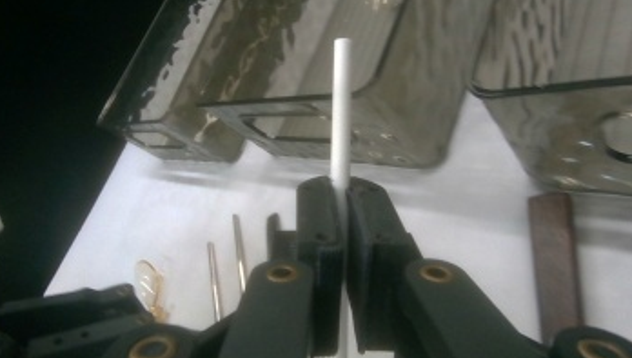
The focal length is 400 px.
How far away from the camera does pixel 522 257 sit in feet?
0.57

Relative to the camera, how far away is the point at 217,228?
324mm

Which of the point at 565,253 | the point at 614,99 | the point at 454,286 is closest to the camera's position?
the point at 454,286

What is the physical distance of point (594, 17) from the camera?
201 mm

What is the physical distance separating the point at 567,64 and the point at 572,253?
0.10 m

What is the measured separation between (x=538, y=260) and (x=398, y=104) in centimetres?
8.8

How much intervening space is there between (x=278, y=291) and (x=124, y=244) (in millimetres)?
403

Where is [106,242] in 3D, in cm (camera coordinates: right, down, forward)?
(-23.9, 7.2, 43.9)

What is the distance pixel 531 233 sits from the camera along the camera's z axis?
0.17 meters

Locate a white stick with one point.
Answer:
[340,108]

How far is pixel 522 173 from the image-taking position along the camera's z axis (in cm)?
19.0

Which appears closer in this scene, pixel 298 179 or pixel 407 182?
pixel 407 182

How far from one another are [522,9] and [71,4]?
3.048 feet

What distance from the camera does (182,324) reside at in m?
0.30

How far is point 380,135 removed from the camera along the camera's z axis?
0.655 ft

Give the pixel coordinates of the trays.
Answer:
[358, 80]

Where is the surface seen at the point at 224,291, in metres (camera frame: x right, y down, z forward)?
(-0.067, 0.082, 0.283)

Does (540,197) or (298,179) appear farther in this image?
(298,179)

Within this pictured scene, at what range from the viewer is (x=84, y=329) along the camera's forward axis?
167 mm
